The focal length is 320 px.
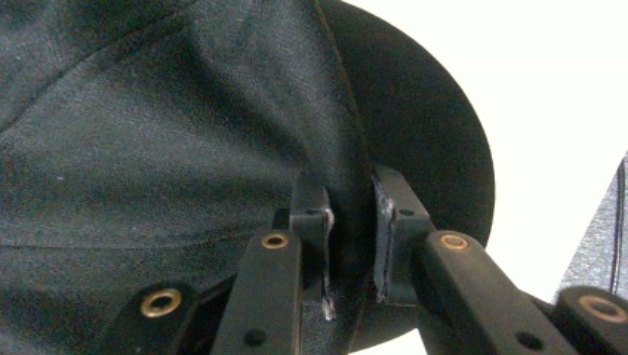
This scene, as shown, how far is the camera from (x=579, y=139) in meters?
0.26

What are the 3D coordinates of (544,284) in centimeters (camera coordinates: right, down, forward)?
(19.5, 9.1, 27.0)

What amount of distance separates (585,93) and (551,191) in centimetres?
8.1

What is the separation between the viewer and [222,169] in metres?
0.15

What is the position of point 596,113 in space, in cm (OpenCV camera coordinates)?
(22.2, -5.0, 25.1)

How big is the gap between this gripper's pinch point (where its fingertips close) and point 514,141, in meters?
0.23

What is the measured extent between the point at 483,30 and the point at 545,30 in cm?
4.6

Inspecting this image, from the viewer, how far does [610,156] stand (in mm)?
249

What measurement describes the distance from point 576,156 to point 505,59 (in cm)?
9.6

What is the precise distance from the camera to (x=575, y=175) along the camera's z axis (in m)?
0.26

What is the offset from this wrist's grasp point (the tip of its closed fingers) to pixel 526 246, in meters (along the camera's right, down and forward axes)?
(0.172, 0.052, 0.159)

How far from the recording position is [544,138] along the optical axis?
10.34 inches

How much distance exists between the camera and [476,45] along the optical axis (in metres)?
0.27

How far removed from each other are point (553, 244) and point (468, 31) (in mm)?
193

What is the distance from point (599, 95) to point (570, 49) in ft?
0.14

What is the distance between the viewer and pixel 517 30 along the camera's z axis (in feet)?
0.87

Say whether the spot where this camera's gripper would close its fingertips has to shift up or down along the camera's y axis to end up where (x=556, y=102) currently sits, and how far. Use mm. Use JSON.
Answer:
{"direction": "up", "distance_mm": 67}

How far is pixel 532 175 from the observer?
0.27 meters

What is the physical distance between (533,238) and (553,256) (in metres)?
0.02

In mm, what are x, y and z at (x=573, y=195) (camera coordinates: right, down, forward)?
(210, 15, 258)

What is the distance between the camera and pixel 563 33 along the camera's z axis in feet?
0.84
